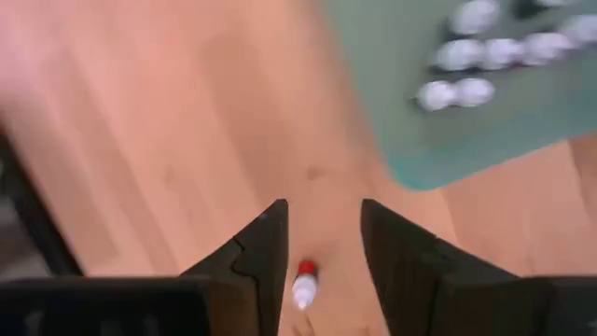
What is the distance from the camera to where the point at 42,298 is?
0.038 meters

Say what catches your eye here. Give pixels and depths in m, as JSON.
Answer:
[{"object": "single small red-capped bottle", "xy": [305, 282], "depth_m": 0.226}]

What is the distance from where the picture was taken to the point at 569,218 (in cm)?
22.3

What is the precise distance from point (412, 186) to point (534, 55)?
0.109m

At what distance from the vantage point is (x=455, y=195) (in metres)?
0.228

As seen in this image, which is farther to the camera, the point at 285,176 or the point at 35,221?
the point at 35,221

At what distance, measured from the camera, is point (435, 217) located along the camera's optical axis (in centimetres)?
23.3

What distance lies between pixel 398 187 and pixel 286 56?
128 mm

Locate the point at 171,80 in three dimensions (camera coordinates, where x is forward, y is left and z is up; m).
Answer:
(0.232, 0.098, 0.068)

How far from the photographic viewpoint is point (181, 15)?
221 mm

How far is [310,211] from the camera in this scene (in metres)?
0.243

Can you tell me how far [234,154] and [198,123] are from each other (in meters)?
0.037

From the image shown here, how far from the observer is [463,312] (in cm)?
4.7

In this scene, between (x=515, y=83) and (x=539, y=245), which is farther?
(x=539, y=245)

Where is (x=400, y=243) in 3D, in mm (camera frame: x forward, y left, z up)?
(71, -24, -17)

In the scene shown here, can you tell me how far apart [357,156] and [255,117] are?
0.083 meters

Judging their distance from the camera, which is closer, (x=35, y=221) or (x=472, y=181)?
(x=472, y=181)

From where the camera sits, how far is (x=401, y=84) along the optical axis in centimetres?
21.5
